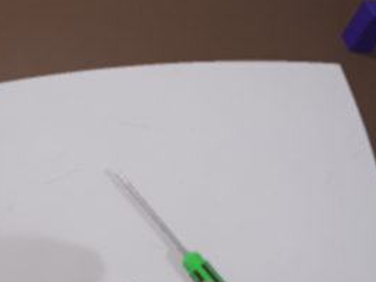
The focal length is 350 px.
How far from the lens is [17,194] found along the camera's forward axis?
203 millimetres

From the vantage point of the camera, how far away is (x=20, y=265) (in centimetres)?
18.4

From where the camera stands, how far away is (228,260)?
205 millimetres

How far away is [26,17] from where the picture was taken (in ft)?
3.677

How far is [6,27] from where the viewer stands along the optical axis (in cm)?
109.3

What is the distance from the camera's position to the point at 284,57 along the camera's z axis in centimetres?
117.4

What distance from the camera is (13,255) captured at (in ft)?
0.609

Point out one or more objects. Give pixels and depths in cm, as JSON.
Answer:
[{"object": "screwdriver", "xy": [192, 258], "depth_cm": 19.0}]

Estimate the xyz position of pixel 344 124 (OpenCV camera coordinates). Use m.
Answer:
(0.125, -0.017, 0.263)

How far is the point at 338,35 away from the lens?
4.199 feet
